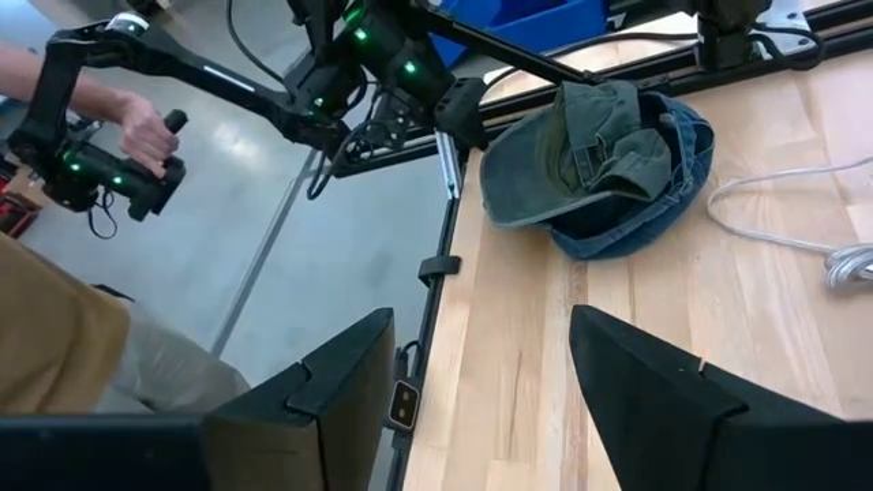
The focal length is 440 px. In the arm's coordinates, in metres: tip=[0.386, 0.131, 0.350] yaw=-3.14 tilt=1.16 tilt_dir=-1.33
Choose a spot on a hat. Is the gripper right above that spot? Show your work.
Hat: at (583, 168)
Spot straight below the gripper: below the image
Gap right in the image ≈ 0.031 m
Gap up in the image ≈ 0.354 m
Image right, in the arm's axes = (cos(yaw), sin(yaw)) = (cos(-3.14), sin(-3.14)) = (-1.000, -0.002)
Image up, in the arm's axes = (-sin(yaw), cos(yaw)) = (0.002, -1.000)
Move = gap right · image right + gap up · image up = 0.031 · (-1.000, -0.002) + 0.354 · (0.002, -1.000) = (-0.030, -0.354) m
Goal = tip + move = (0.386, 0.131) + (-0.030, -0.354) = (0.356, -0.223) m
Distance to move = √((-0.030)² + (-0.354)²) = 0.355 m
Lined up (within 0.02 m)? 0.355 ≥ 0.02, so no
